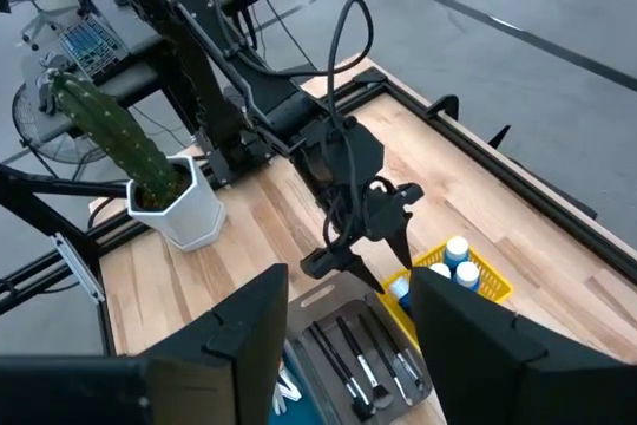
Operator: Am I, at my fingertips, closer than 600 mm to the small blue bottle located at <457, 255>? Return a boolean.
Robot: True
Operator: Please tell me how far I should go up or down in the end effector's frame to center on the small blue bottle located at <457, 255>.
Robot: 172 mm down
